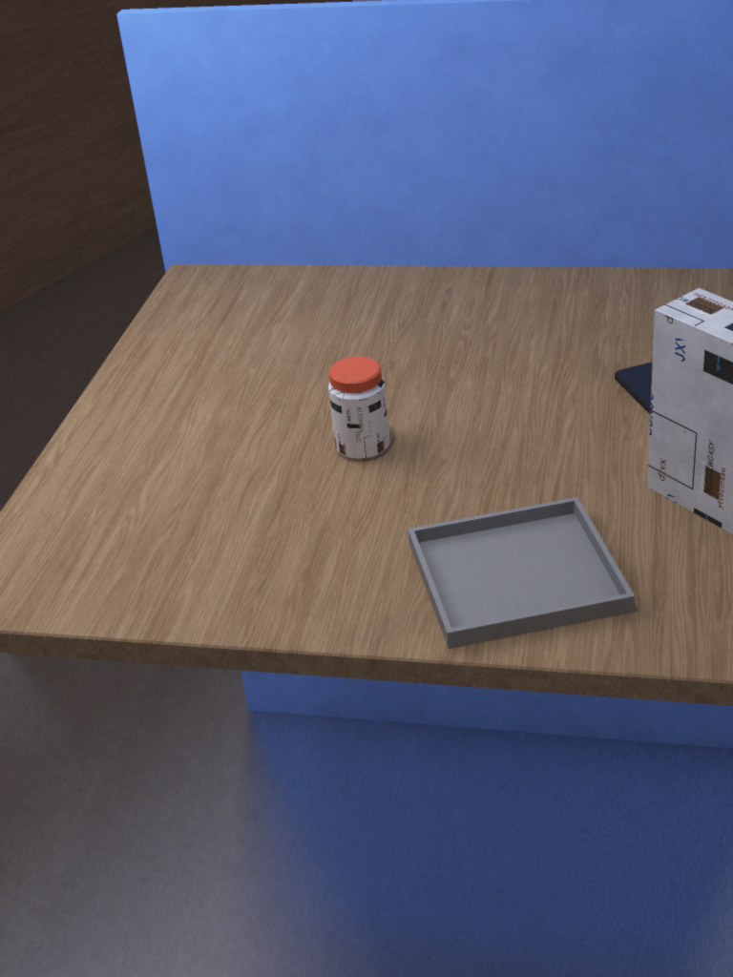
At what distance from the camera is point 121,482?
4.844 ft

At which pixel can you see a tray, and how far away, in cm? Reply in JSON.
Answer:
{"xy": [517, 571], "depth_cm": 128.5}

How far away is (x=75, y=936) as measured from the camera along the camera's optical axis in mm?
2071

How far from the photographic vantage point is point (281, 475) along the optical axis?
4.790 feet

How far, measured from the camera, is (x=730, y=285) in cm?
172.9

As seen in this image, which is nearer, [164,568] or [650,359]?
[164,568]

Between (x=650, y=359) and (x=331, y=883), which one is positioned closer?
(x=650, y=359)

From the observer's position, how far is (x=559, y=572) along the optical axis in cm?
127.8

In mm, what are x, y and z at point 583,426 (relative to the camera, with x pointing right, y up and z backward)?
(242, 70, -1489)

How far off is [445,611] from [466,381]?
0.423 m

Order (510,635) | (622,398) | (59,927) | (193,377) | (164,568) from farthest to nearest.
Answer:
(59,927) > (193,377) > (622,398) > (164,568) > (510,635)

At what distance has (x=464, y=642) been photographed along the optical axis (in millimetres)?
1209

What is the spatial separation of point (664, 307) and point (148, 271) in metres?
2.949

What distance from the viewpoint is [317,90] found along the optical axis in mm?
1736

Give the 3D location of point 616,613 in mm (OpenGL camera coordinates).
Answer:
(229, -114, -1225)

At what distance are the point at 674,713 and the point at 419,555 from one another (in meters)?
1.109

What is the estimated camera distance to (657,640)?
47.00 inches

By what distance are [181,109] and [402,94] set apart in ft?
0.989
